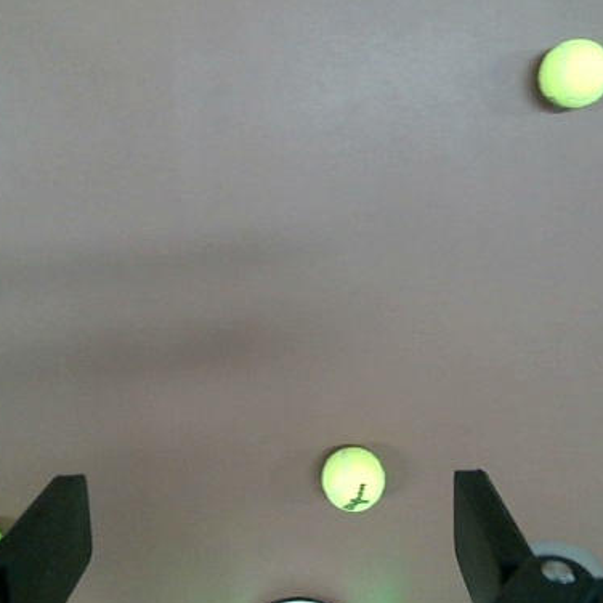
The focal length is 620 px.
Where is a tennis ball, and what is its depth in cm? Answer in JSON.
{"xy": [353, 473], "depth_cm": 66.0}
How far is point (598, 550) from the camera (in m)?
0.744
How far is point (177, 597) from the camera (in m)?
0.751
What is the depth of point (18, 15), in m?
0.628
